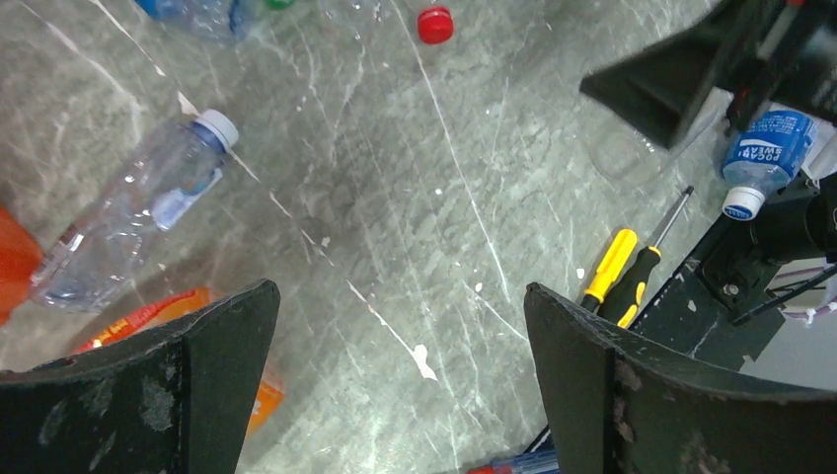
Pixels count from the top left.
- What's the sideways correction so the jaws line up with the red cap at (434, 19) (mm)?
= right 18
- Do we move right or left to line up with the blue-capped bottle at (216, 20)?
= left
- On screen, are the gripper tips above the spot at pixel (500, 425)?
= yes
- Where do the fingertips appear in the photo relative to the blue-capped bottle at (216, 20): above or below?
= below
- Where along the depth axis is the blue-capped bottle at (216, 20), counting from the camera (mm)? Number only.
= 344
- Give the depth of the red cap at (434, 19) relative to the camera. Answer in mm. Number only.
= 373
